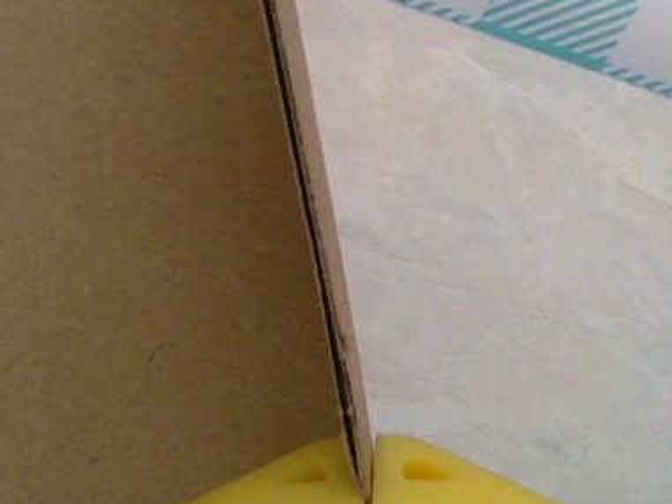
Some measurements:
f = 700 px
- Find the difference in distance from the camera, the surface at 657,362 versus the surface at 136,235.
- 18.7 centimetres.
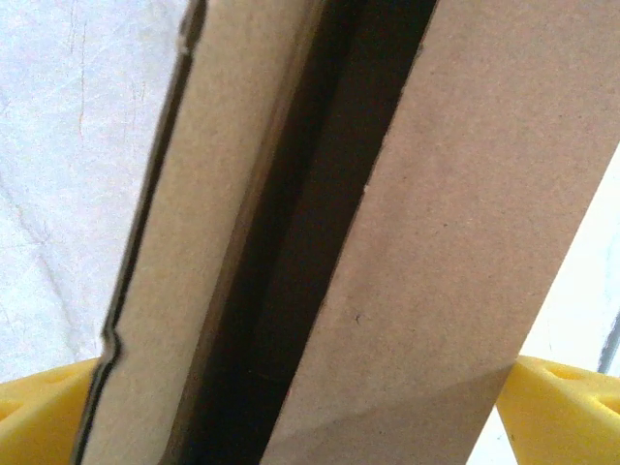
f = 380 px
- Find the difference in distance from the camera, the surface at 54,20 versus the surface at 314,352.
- 13.4 centimetres.
